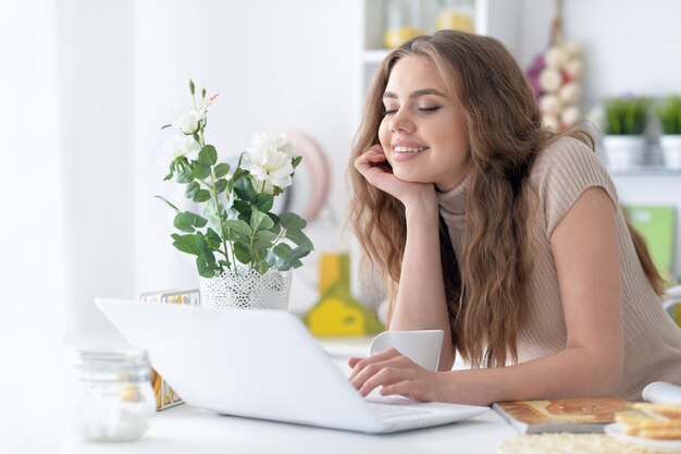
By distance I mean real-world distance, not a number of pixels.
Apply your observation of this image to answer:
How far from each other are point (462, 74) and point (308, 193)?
200cm

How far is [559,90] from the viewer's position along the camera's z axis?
11.6 ft

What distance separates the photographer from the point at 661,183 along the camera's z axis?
3531 millimetres

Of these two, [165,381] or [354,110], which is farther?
[354,110]

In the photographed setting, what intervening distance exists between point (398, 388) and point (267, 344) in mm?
247

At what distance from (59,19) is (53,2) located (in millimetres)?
55

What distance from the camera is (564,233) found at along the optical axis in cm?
164

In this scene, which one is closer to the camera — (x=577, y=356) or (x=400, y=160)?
(x=577, y=356)

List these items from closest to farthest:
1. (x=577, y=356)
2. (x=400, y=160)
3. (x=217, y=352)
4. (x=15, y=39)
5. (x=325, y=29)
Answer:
(x=217, y=352), (x=577, y=356), (x=400, y=160), (x=15, y=39), (x=325, y=29)

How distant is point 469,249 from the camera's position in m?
1.75

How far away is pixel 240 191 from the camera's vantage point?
1423 millimetres

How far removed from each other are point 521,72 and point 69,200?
2.01 m

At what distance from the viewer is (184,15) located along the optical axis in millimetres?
3887

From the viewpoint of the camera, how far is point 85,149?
3.58 meters

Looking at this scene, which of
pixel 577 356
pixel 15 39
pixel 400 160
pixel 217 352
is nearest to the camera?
pixel 217 352

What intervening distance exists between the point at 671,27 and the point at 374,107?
6.21ft

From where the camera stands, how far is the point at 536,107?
1879 millimetres

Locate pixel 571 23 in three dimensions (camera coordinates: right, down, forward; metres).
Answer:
(0.78, -0.69, 3.64)

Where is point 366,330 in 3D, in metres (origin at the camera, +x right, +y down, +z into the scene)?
(0.09, 0.35, 3.63)

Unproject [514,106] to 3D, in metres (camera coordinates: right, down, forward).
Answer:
(0.29, -0.20, 1.81)

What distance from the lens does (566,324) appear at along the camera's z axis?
1.68 metres

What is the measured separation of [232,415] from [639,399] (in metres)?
0.83

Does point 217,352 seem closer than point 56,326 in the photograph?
Yes
